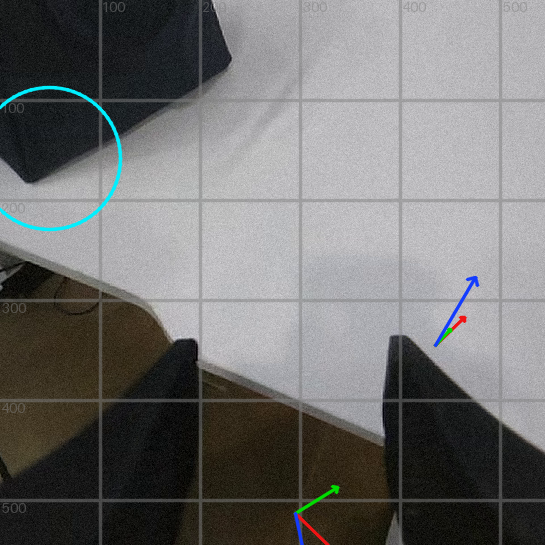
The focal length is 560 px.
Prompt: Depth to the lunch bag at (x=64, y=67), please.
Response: around 0.391 m

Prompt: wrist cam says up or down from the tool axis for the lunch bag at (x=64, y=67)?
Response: up

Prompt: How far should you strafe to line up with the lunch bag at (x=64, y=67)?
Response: 0.150 m left

